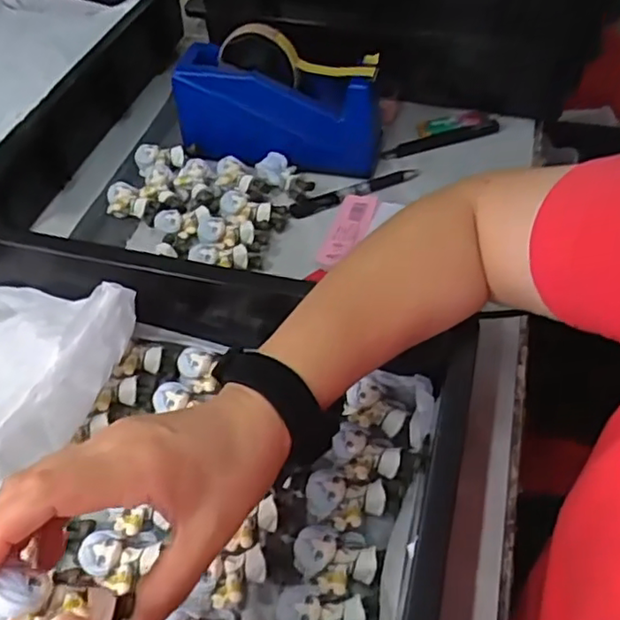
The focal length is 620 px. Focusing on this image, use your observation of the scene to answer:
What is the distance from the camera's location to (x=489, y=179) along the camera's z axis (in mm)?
366

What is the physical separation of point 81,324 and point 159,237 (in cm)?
17.2

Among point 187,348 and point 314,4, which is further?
point 314,4

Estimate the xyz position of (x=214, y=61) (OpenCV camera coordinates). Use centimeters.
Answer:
(-8.5, -22.2, 56.0)

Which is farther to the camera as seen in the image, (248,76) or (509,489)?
(248,76)

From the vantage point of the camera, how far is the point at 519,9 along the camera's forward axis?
20.09 inches

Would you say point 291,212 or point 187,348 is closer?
point 187,348

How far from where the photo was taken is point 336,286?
34.8 centimetres

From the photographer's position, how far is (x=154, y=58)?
711 millimetres

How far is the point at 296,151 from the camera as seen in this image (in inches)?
23.17

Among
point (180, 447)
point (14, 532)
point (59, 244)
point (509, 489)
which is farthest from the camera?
point (59, 244)

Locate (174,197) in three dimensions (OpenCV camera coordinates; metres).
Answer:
(-0.125, -0.104, 0.581)

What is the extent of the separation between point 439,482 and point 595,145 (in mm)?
431

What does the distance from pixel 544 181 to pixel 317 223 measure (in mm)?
257

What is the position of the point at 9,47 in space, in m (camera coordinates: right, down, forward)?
(-0.356, -0.311, 0.749)

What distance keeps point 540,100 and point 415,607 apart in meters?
0.521

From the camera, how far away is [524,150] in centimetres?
60.0

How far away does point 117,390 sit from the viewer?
1.506ft

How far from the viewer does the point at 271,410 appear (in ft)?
1.013

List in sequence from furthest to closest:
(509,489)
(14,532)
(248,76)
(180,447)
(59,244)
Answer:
(248,76) → (59,244) → (509,489) → (180,447) → (14,532)

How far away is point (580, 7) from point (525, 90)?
99 mm

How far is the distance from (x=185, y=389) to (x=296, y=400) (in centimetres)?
15.0

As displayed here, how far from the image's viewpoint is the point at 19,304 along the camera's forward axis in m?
0.499
